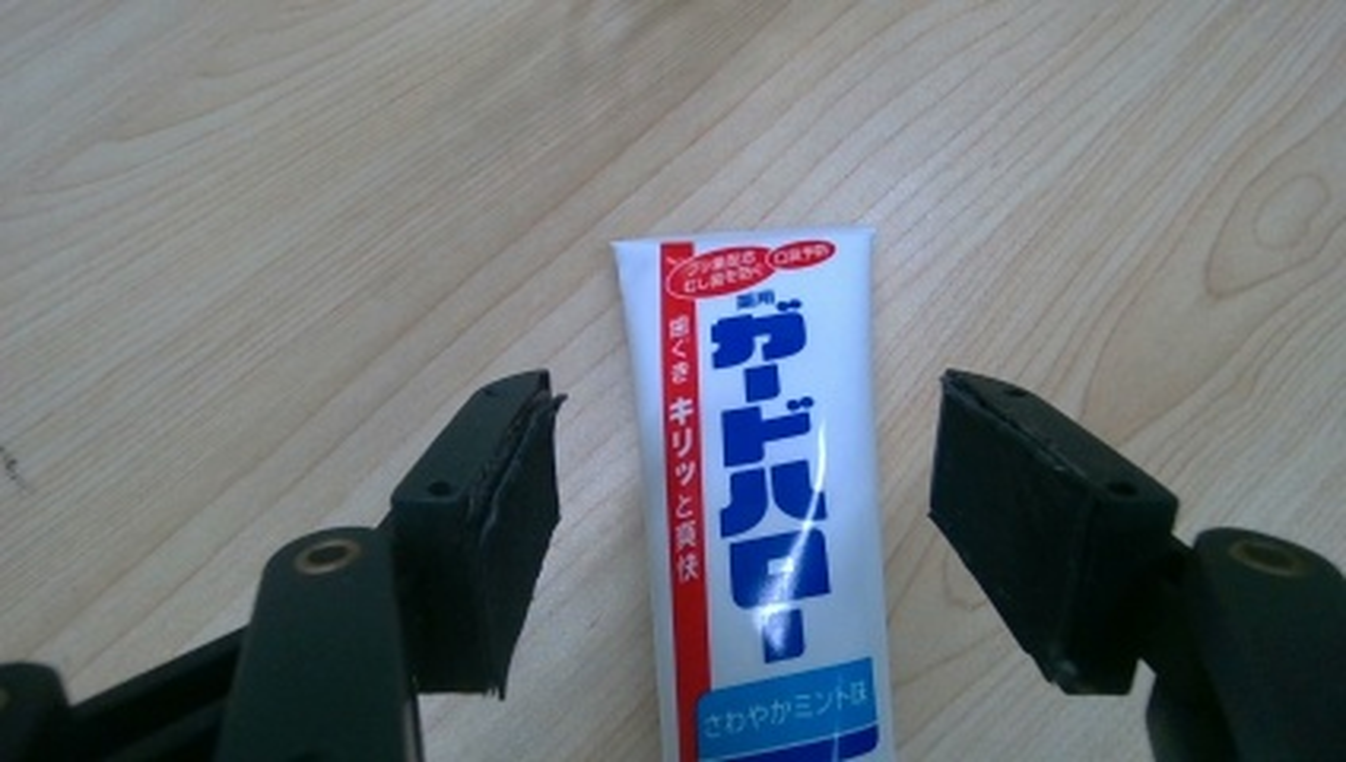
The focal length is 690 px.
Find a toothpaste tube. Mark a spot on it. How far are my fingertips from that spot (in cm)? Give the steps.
Where the fingertips would meet: pixel (732, 427), depth ≈ 11.4 cm
Toothpaste tube: pixel (744, 300), depth ≈ 15.0 cm
Forward = object depth - fingertip depth = 15.0 - 11.4 = 3.6 cm
Right of the fingertips ≈ 0.6 cm
Down from the fingertips ≈ -2.5 cm
Total distance = √(forward² + right² + down²) = √(3.6² + 0.6² + (-2.5)²) = 4.4 cm
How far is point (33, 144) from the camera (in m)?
0.188
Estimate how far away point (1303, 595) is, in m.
0.060
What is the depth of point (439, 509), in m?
0.068
